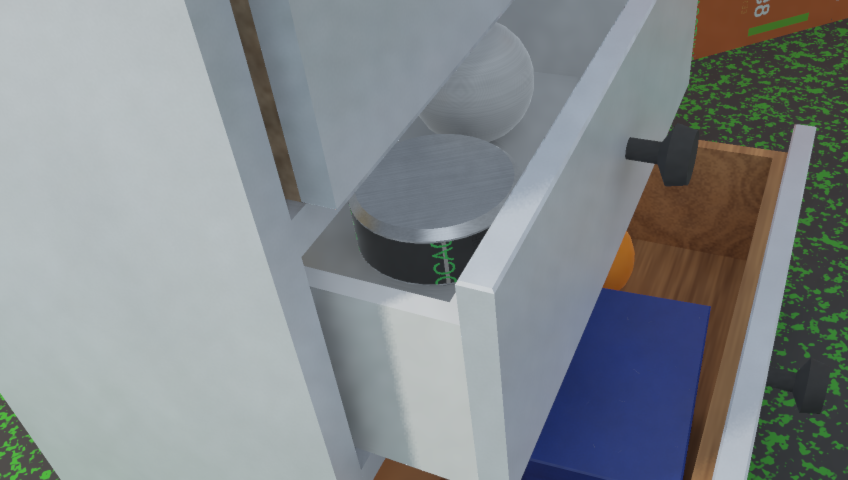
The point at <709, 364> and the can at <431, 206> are 22.1 centimetres apart.
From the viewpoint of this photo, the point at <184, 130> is 20.5 centimetres away.
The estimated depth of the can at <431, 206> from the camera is 37.2 centimetres.
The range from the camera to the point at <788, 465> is 44.7 centimetres.
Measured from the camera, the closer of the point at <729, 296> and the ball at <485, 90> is the ball at <485, 90>.
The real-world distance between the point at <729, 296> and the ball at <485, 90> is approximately 22.6 centimetres.
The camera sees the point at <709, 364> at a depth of 48.5 centimetres.
